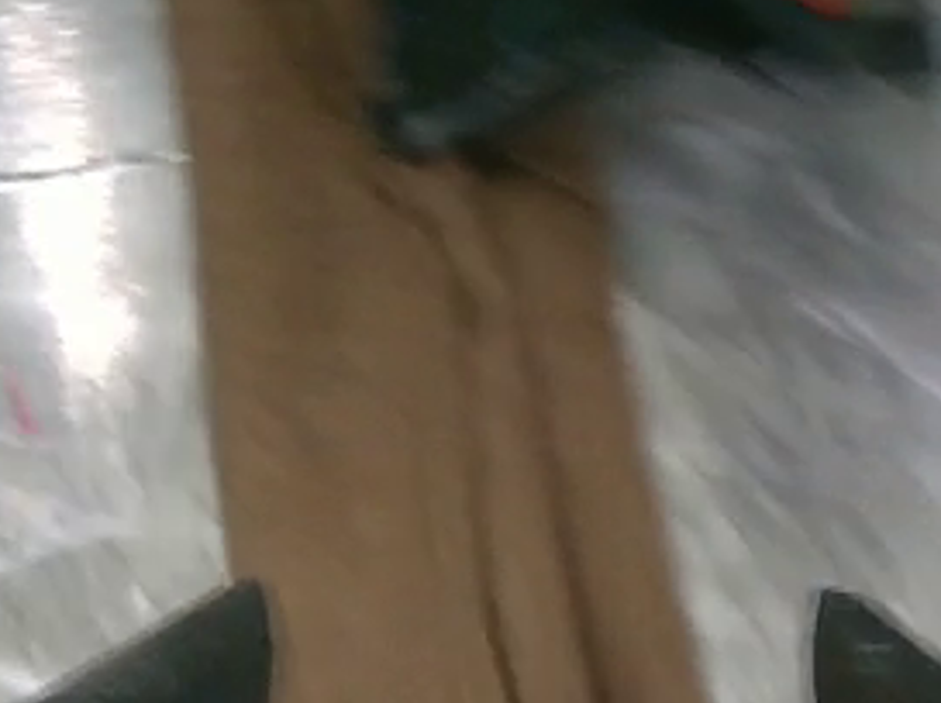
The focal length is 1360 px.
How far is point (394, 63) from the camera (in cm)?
26.3
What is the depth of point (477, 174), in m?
0.283
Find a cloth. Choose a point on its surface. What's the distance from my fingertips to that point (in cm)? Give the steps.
Where the fingertips would meet: at (533, 622), depth: about 14.9 cm
Cloth: at (453, 670), depth: about 27.4 cm
Forward = object depth - fingertip depth = 27.4 - 14.9 = 12.5 cm
Right of the fingertips: about -2.1 cm
Down from the fingertips: about 2.5 cm
Total distance = sqrt(forward^2 + right^2 + down^2) = sqrt(12.5^2 + (-2.1)^2 + 2.5^2) = 12.9 cm
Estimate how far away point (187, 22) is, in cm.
27.6
